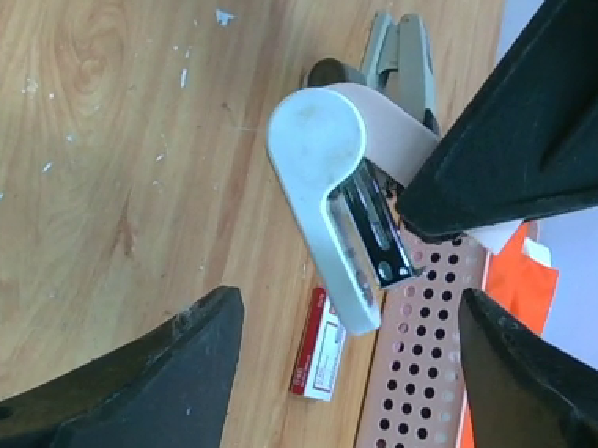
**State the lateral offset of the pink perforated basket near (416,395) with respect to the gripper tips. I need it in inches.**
right by 1.5

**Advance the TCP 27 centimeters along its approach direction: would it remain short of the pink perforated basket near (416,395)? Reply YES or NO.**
NO

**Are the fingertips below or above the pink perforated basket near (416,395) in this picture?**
above

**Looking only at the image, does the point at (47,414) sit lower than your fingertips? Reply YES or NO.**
YES

